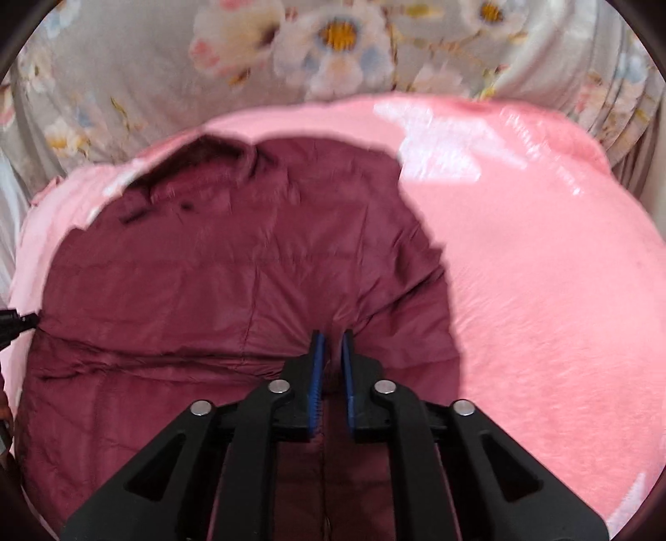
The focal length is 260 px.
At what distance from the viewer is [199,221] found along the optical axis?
0.197m

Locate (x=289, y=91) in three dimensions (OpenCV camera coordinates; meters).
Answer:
(-0.082, -0.341, 0.398)

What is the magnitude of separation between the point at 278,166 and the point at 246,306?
154 mm

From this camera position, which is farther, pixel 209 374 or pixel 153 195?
pixel 153 195

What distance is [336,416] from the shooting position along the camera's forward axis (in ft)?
0.367

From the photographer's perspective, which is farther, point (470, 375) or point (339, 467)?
point (470, 375)

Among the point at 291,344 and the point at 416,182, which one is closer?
the point at 291,344

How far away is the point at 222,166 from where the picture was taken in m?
0.252

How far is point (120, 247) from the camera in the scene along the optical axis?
0.187 metres

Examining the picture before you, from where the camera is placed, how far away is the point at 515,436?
9.6 centimetres

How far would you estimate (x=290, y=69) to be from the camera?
0.353m

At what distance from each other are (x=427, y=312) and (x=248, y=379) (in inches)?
4.24

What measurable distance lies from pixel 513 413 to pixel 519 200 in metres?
0.224

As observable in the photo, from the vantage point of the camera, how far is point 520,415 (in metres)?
0.104

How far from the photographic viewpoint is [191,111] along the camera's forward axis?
386 millimetres

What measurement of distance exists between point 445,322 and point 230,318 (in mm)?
124

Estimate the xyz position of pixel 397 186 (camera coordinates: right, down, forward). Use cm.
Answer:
(5.6, -7.2, 20.8)
